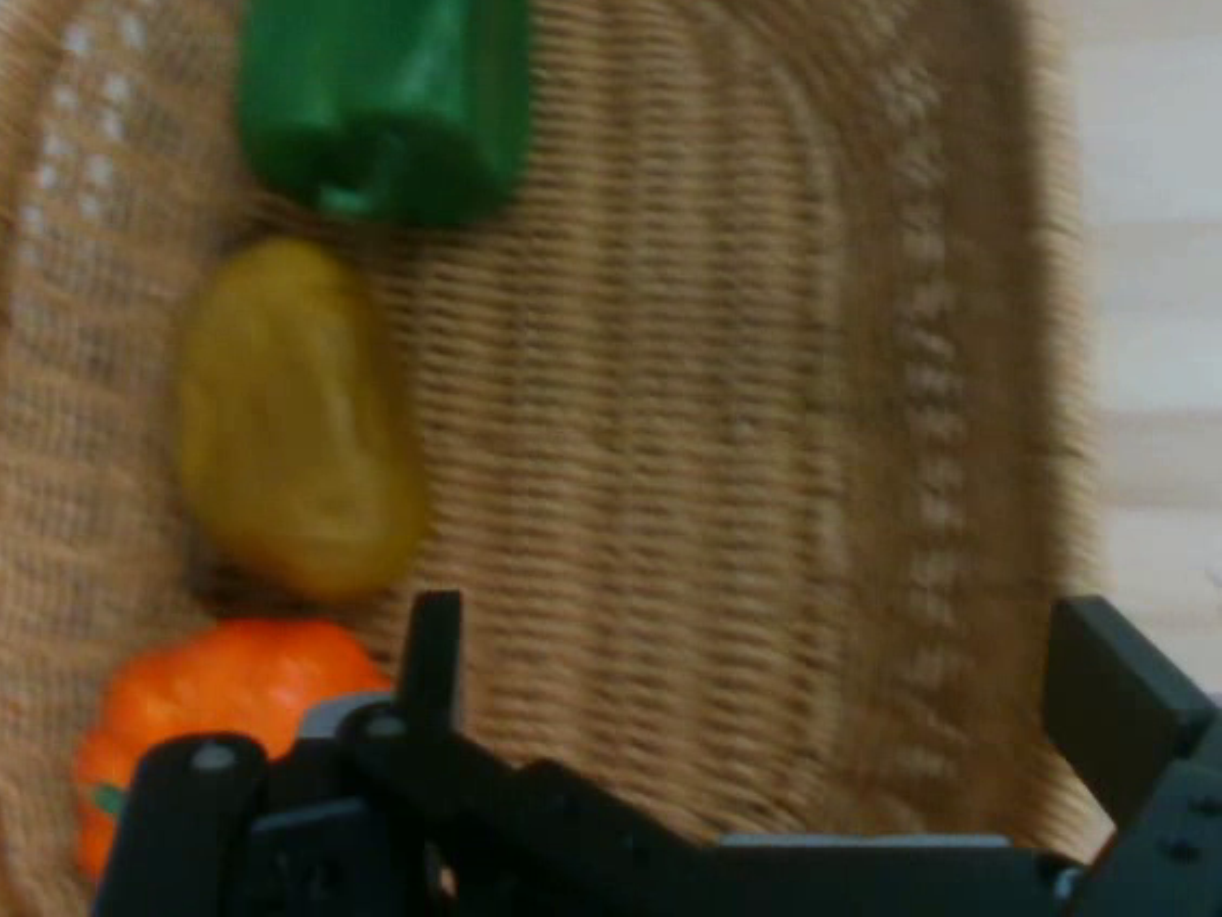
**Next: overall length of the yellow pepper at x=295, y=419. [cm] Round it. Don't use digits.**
Nine centimetres.

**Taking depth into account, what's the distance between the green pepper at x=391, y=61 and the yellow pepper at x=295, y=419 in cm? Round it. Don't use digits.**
Nine centimetres.

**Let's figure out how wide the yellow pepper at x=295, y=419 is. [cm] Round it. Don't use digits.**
Six centimetres.

